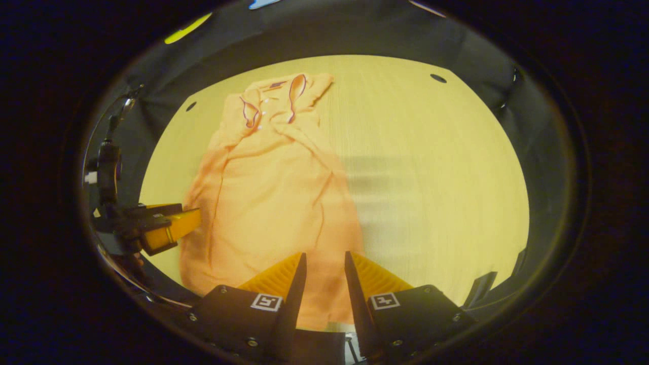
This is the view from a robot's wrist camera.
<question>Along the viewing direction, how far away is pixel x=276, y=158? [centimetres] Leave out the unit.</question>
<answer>21.2</answer>
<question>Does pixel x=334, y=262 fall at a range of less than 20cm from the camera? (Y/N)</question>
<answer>Y</answer>
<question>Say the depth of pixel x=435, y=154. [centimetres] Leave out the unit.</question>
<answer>19.5</answer>
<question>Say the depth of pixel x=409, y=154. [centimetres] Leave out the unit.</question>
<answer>19.9</answer>
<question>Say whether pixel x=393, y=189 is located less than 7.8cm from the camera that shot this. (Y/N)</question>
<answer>N</answer>
